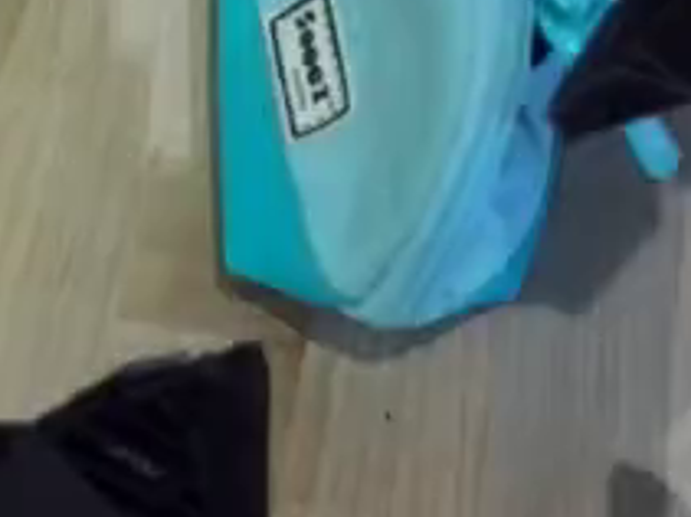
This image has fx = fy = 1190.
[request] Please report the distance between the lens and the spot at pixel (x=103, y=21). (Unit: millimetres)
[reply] 316 millimetres.
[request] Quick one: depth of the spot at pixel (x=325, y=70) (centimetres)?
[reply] 26.5 centimetres.
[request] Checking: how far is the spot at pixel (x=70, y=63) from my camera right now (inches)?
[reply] 12.2 inches.
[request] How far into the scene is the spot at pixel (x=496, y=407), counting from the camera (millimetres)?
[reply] 290 millimetres.
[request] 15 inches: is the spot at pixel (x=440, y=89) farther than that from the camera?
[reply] No.
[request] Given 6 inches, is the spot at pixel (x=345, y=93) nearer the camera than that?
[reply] No.
